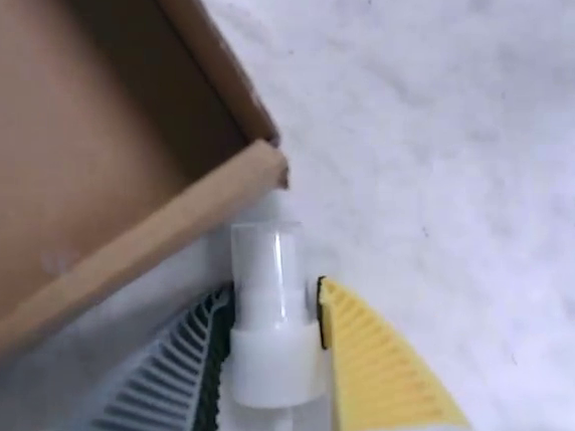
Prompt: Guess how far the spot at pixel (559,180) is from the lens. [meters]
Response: The spot at pixel (559,180) sits about 0.130 m away.

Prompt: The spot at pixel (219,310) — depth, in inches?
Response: Somewhere near 4.3 in.

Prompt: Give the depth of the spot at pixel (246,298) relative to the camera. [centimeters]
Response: Looks like 10.7 cm.

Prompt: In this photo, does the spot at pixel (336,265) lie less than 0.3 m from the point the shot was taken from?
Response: yes

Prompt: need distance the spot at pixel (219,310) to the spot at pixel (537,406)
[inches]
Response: Around 3.7 in.

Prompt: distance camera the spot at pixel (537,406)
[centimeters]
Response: Its depth is about 12.6 cm.

